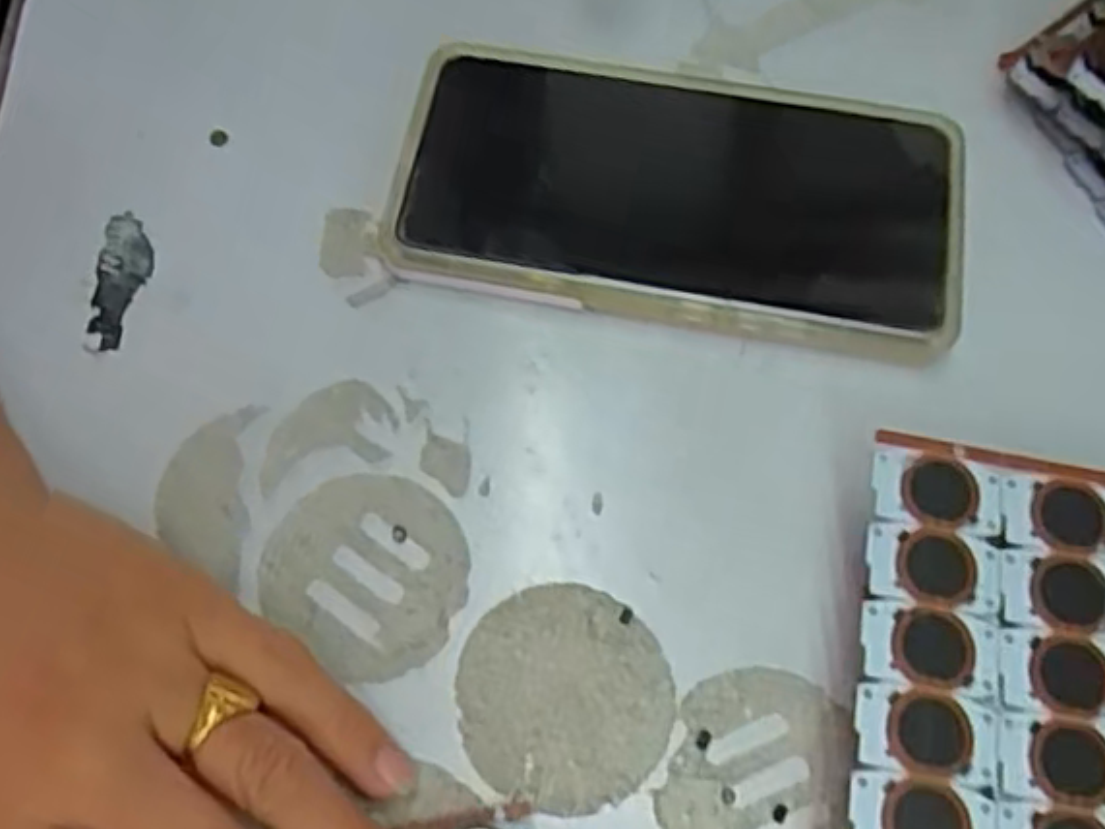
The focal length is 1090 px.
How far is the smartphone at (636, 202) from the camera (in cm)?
32.8
